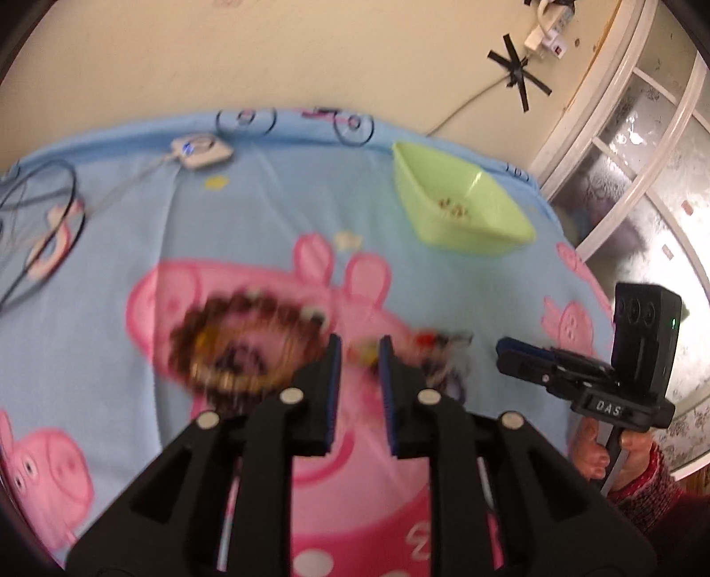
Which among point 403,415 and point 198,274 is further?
point 198,274

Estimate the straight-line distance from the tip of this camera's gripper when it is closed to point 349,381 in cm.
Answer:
5.6

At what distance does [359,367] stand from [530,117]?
0.667 meters

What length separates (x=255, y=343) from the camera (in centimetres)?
16.5

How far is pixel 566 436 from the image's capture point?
0.190 metres

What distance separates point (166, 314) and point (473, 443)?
0.638ft

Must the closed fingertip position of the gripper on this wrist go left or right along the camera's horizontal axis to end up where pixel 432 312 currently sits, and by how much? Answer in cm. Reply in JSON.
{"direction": "right", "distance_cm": 6.6}

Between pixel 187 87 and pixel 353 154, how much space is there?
26.4 centimetres

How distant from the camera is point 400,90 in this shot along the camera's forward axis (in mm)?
361

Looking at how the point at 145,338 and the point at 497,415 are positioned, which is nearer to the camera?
the point at 145,338

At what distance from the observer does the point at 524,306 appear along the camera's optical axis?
0.286 m

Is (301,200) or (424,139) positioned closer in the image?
(301,200)

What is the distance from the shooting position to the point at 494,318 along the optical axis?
25.6 centimetres

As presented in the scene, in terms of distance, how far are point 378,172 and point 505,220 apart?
0.191 metres

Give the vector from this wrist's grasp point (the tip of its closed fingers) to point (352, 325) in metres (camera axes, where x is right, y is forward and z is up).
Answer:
(-0.005, 0.073, 0.002)

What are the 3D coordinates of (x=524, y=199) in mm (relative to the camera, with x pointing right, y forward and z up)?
(380, 524, 189)

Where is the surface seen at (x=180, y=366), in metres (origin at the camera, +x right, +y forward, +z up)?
(-0.107, 0.134, -0.051)

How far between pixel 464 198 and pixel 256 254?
325 mm

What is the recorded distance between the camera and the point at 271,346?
0.551 ft

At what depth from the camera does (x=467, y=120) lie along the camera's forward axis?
44.4cm

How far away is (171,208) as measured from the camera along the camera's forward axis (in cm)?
21.4

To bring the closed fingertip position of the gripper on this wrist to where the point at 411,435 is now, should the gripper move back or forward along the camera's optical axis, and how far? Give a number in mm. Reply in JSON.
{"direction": "back", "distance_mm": 63}

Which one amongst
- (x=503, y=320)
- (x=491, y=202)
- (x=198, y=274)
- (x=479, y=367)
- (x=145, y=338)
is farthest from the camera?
(x=491, y=202)

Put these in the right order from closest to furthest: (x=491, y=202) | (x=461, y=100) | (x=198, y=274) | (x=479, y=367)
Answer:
(x=198, y=274), (x=479, y=367), (x=491, y=202), (x=461, y=100)

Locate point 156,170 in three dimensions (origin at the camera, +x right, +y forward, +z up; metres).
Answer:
(-0.237, 0.238, 0.132)

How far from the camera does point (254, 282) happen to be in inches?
7.81

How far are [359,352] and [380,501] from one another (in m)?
0.106
